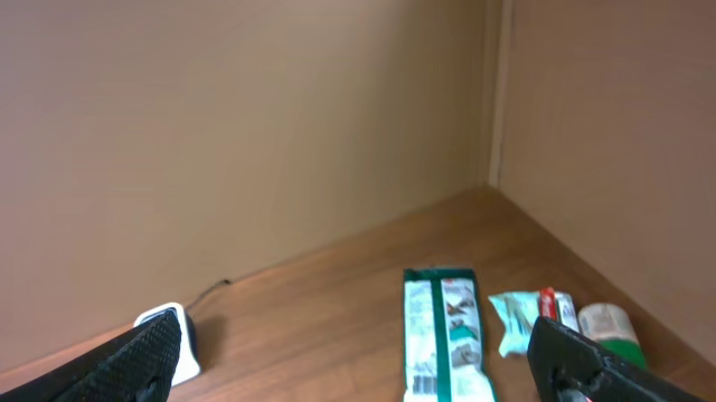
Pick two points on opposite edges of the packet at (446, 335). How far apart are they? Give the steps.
Real size ≈ 12.8 cm
Edges: (405, 335), (482, 335)
Apparent size = 482 - 405 = 77 px
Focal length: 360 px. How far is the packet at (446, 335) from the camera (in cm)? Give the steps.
Depth = focal length × real size / apparent size = 360 × 12.8 / 77 = 59.8 cm
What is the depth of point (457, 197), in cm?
90.9
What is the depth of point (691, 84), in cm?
46.1
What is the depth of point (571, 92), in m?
0.63
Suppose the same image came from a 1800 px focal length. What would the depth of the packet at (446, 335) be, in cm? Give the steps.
Depth = focal length × real size / apparent size = 1800 × 12.8 / 77 = 299.2 cm
